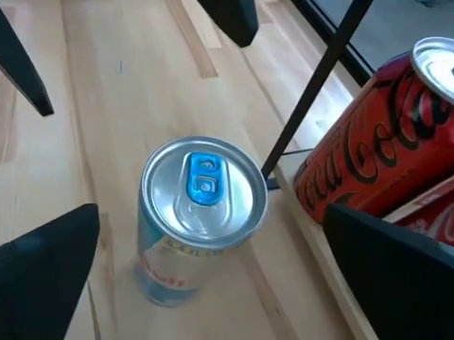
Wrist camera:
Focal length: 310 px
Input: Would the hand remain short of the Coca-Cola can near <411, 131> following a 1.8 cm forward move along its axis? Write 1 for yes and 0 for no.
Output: 1
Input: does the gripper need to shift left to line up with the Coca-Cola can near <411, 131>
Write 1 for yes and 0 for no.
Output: 0
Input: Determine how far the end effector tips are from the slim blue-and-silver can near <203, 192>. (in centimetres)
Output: Approx. 1.7 cm
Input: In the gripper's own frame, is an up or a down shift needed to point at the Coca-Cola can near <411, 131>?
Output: Up
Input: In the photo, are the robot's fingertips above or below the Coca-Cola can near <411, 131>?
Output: Below
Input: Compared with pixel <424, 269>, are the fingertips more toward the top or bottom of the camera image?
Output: Top
